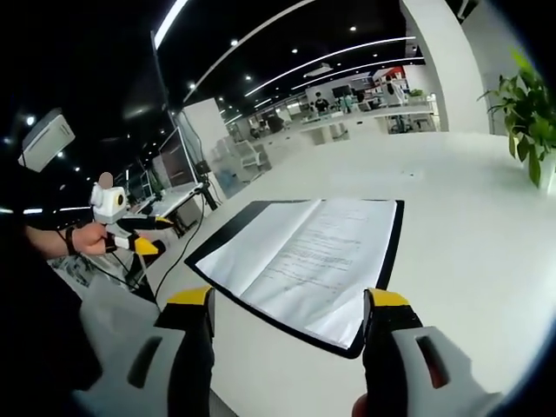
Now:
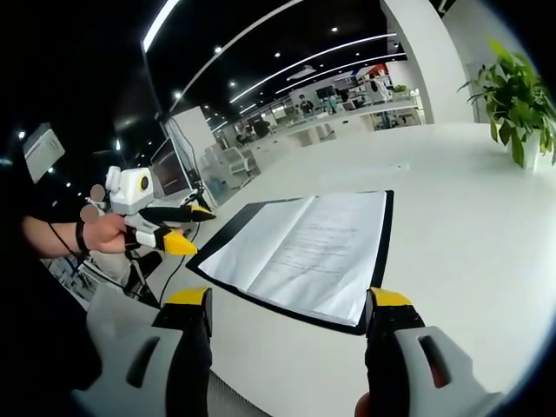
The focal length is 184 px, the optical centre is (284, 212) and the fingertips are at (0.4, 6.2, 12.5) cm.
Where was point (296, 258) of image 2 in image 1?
[294, 267]
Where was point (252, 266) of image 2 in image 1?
[248, 270]
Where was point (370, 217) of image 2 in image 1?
[376, 229]
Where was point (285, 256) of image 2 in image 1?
[282, 264]
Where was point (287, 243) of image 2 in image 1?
[287, 250]
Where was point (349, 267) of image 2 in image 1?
[349, 284]
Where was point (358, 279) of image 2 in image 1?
[356, 298]
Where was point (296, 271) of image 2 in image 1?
[292, 281]
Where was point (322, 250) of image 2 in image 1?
[322, 261]
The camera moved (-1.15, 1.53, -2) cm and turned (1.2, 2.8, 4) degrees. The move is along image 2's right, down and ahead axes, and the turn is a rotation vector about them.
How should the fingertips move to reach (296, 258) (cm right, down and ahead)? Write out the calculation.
In image 1: (294, 267)
Lens distortion: small
Without the rotation = (294, 267) rotated by (-1.2, -2.8, -4) degrees = (289, 271)
Shift in y = 271 - 258 = 13 px
Pixels from centre = 271 - 212 = 59 px
Depth = (focal length * move down - pixels from centre * move ahead) / shift = (184 * 1.53 - 59 * (-2)) / 13 = (281.52 - (-118)) / 13 = 399.52 / 13 = 30.7 cm
Right of the camera: about 2.0 cm
Down from the camera: about 7.9 cm
From the fingertips = (right, down, depth) - fingertips = (2.0, 7.9, 30.7) - (0.4, 6.2, 12.5) = (1.6, 1.7, 18.2) cm
Would closing now pinch that exact spot? no
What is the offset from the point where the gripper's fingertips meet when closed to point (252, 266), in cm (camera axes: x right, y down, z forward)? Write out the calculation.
In image 1: (248, 270)
Lens distortion: small
Without the rotation = (248, 270) rotated by (-1.2, -2.8, -4) degrees = (243, 278)
Shift in y = 278 - 266 = 12 px
Pixels from centre = 278 - 212 = 66 px
Depth = (focal length * move down - pixels from centre * move ahead) / shift = (184 * 1.53 - 66 * (-2)) / 12 = (281.52 - (-132)) / 12 = 413.52 / 12 = 34.5 cm
Right of the camera: about -6.3 cm
Down from the camera: about 10.5 cm
From the fingertips = (right, down, depth) - fingertips = (-6.3, 10.5, 34.5) - (0.4, 6.2, 12.5) = (-6.7, 4.3, 22.0) cm
Would closing now pinch that exact spot? no
